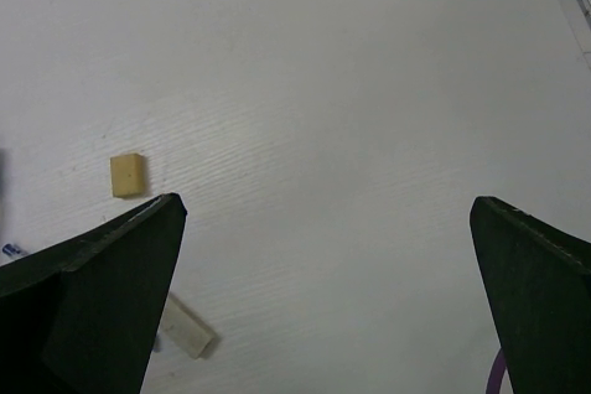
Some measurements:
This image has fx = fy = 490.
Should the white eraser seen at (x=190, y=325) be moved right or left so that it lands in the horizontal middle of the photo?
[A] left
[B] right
[B]
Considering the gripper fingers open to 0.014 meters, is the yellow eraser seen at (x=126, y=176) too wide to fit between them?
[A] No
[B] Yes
[B]
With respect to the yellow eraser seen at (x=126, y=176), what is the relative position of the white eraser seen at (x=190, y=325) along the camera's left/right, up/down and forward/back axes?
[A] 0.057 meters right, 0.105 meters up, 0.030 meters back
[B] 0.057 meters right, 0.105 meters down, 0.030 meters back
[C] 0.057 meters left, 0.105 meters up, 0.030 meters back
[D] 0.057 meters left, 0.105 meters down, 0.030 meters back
[B]
